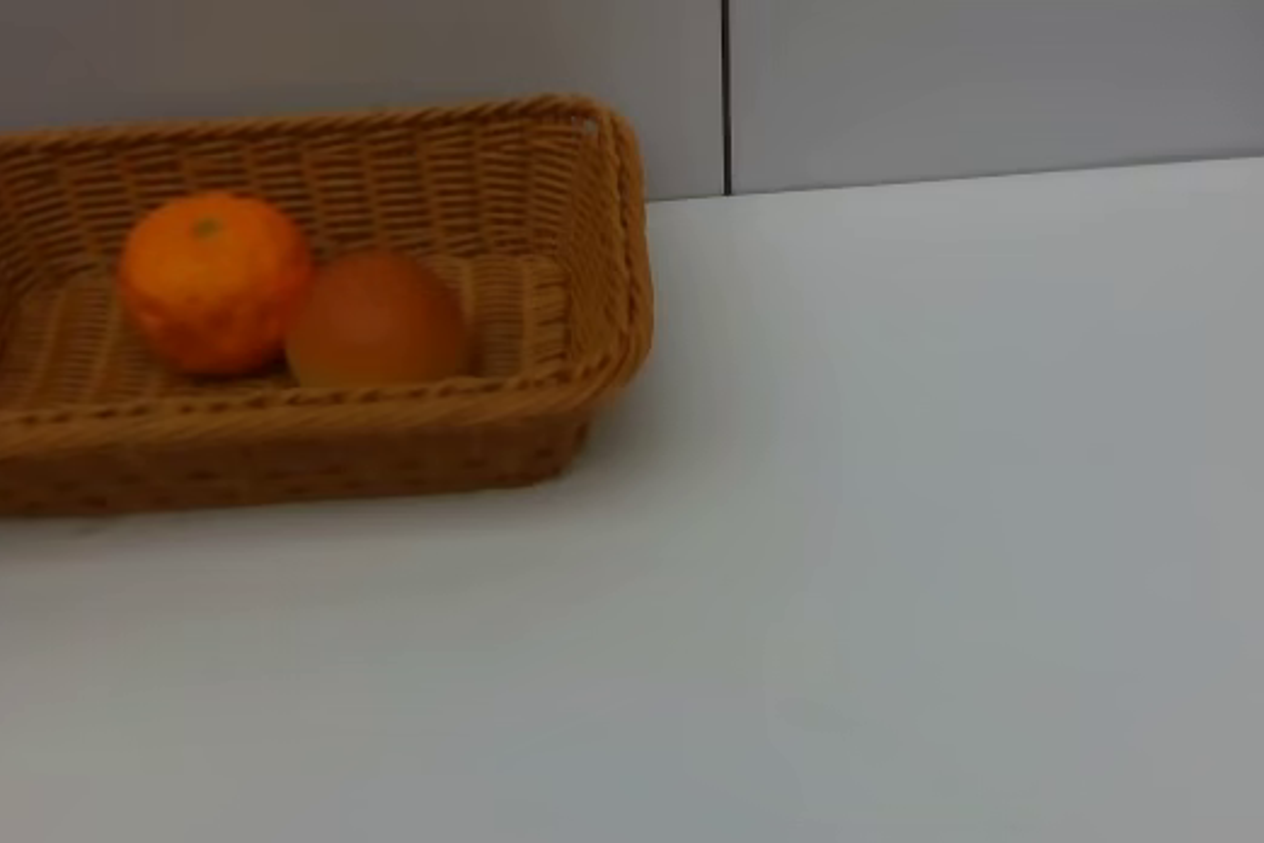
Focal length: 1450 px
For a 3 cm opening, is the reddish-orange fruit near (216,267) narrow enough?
no
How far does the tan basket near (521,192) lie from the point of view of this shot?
approx. 63 cm
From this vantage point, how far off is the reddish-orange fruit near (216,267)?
approx. 55 cm
